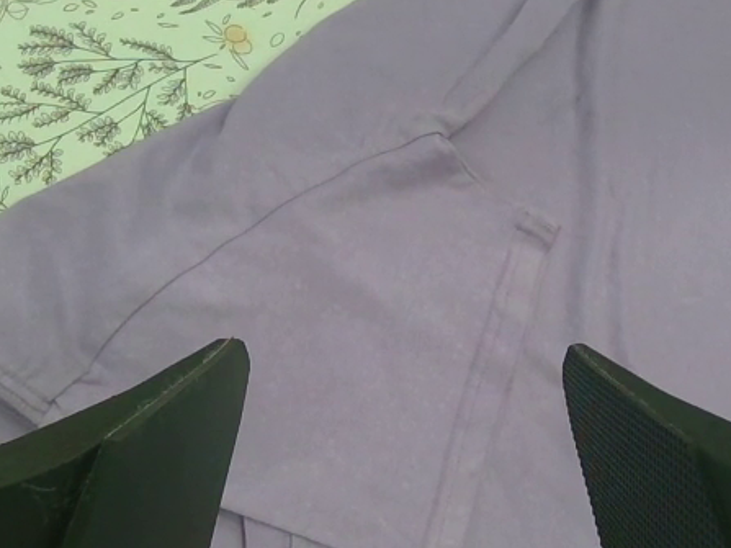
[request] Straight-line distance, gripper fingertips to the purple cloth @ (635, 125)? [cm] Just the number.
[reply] 29.4
